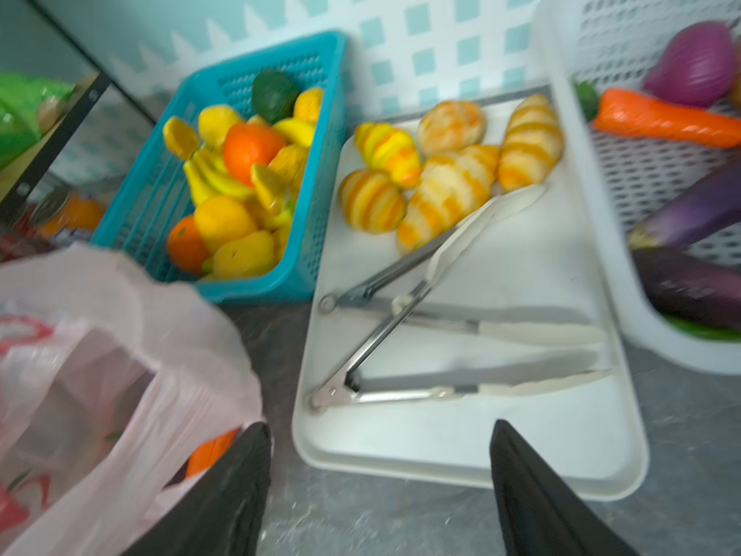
Turning the camera which way, right or left, would succeed in moving the eggplant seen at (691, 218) toward the centre of the frame?
Right
Nudging the orange carrot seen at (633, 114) sideways with fingers on its right side in the camera's view: toward the gripper or away from the gripper?
Toward the gripper
Suppose the picture is rotated 270 degrees clockwise. Is the orange carrot then in the top or bottom half?
Top
To put the white basket seen at (626, 193) dead centre, is aiming the camera a bit more to the left the correct fix?
No
